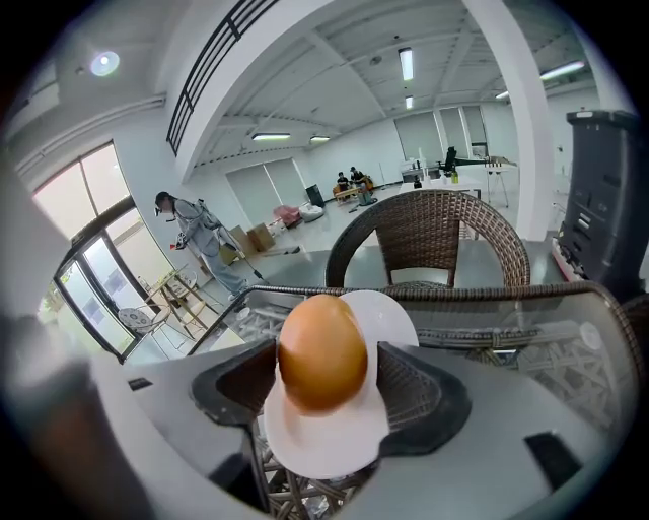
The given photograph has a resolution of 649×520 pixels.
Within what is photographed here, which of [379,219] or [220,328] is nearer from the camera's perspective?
[220,328]

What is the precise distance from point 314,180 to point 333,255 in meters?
6.54

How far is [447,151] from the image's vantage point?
133.34 inches

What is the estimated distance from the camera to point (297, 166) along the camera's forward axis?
5139 mm

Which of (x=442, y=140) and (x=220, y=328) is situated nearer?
(x=220, y=328)

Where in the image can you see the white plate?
[325,448]

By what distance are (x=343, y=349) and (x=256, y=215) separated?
4741mm

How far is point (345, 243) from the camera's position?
50.2cm

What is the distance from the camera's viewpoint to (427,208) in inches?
15.70

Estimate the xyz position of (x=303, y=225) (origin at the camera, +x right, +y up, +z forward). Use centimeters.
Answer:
(-65.0, 117.0, 453.0)

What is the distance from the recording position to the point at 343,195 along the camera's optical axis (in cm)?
511.2

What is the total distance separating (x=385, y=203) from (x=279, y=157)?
559.7cm

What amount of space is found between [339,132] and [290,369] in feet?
21.31

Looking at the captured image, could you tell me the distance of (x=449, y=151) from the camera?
3282mm

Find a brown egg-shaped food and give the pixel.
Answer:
(322,349)

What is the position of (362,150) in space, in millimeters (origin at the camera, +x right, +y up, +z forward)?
(1370, 4187, 4808)

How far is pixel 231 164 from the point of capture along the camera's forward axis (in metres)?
3.31

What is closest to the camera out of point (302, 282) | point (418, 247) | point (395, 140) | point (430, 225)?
point (430, 225)

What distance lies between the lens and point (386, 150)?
14.970ft
